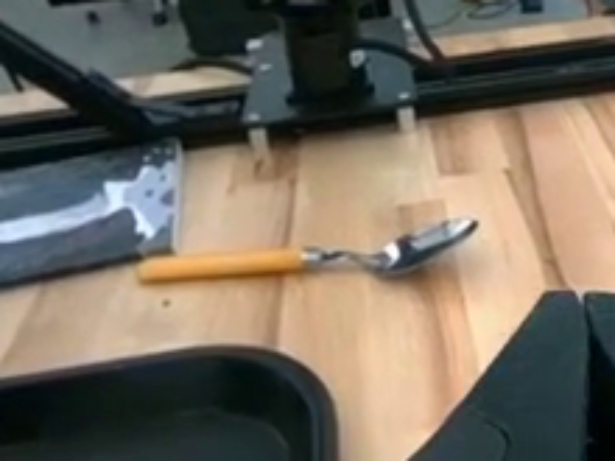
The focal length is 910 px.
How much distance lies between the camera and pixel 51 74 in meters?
0.663

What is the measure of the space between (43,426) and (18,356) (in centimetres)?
7.4

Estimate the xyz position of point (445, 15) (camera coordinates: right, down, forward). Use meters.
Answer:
(0.539, -0.841, 3.472)

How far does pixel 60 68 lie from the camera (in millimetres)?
666

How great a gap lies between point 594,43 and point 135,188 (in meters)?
0.373

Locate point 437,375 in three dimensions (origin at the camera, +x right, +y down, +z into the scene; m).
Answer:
(0.059, 0.066, 0.410)

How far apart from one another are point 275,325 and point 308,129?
0.755 ft

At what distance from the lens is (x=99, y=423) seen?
1.385ft

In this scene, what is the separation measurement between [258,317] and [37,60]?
289 mm

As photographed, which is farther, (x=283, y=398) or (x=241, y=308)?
(x=241, y=308)

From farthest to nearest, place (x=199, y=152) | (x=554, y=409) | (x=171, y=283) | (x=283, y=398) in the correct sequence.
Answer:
1. (x=199, y=152)
2. (x=171, y=283)
3. (x=283, y=398)
4. (x=554, y=409)

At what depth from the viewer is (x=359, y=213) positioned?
0.555 m

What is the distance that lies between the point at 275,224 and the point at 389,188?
75mm

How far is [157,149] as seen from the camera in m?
0.672

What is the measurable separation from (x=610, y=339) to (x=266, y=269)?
42.9 centimetres

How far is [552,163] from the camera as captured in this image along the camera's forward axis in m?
0.569

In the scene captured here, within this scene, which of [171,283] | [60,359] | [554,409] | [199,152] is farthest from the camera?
[199,152]

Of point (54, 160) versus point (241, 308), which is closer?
point (241, 308)

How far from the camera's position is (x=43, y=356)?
485 millimetres

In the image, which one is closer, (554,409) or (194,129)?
(554,409)

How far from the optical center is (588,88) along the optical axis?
655mm

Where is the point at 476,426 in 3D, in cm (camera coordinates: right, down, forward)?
(1.3, 1.5, 7.0)

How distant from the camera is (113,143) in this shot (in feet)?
2.253
